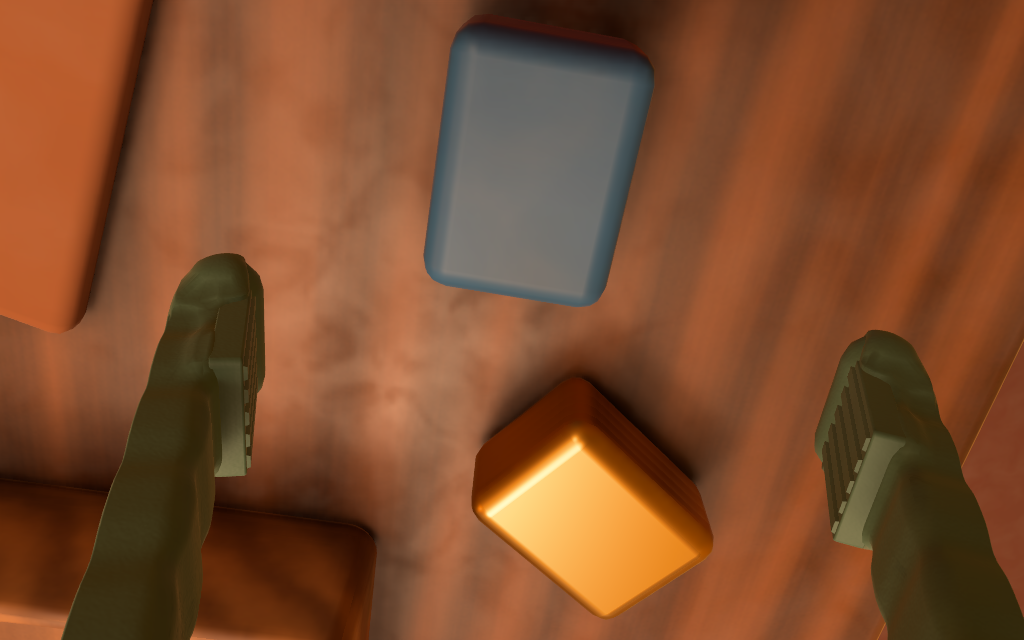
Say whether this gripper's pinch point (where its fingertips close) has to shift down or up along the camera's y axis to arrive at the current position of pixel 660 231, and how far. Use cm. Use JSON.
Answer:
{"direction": "up", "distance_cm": 4.5}

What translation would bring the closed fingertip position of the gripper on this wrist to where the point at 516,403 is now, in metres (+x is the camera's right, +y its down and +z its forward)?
(-0.006, 0.031, 0.190)

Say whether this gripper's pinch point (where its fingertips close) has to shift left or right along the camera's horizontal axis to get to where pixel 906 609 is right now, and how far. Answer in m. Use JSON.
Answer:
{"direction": "right", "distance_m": 0.050}

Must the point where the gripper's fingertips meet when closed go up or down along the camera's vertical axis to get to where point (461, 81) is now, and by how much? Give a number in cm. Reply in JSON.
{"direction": "up", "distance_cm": 8.6}

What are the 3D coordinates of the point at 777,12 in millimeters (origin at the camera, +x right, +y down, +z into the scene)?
(99, -114, 291)

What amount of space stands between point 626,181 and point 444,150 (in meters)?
0.064

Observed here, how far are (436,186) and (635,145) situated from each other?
0.070m

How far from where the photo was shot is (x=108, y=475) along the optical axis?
39.0 centimetres

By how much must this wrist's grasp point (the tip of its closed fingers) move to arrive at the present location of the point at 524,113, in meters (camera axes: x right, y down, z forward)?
(-0.004, -0.076, 0.083)

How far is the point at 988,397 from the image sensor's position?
360 mm

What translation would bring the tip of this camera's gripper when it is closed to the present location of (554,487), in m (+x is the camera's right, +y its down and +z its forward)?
(0.009, 0.062, 0.149)

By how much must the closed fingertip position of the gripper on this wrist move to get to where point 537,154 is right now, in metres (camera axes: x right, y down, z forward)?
(0.000, -0.064, 0.089)

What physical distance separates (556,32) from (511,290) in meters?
0.091

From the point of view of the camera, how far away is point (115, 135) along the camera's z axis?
30.1cm

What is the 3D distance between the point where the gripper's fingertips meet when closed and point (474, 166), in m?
0.111

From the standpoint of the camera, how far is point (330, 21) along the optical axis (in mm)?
295

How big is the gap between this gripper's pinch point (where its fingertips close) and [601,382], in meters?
0.188

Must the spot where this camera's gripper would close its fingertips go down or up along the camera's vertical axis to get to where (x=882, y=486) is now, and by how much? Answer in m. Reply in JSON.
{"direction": "down", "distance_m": 0.022}

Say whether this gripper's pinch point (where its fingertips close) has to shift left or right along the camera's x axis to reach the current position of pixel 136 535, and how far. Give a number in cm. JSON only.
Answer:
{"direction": "left", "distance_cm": 5.5}

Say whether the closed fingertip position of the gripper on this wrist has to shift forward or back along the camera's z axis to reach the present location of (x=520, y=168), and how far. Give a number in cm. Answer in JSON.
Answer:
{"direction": "forward", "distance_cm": 9.1}
